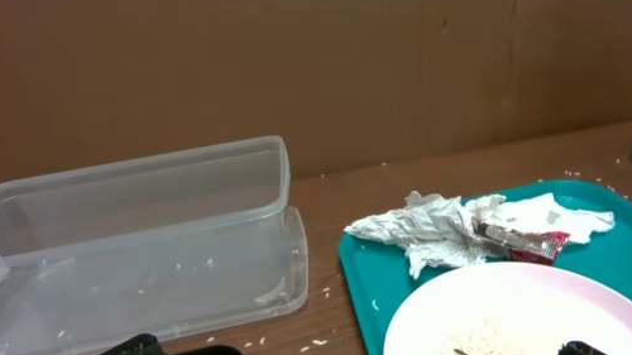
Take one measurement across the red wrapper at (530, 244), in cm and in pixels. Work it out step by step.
True size ≈ 6.2 cm
Endpoints: (486, 239), (561, 249)
Size in the image = √((561 - 486)² + (249 - 239)²) = 76 px
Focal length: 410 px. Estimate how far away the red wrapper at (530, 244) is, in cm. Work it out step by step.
Distance from the camera = focal length × true size / size in the image = 410 × 6.2 / 76 = 33.4 cm
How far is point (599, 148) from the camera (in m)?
0.588
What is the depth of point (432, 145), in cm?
62.7
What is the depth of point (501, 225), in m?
0.371
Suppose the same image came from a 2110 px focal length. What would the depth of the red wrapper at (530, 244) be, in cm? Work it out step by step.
Distance from the camera = focal length × true size / size in the image = 2110 × 6.2 / 76 = 172.1 cm
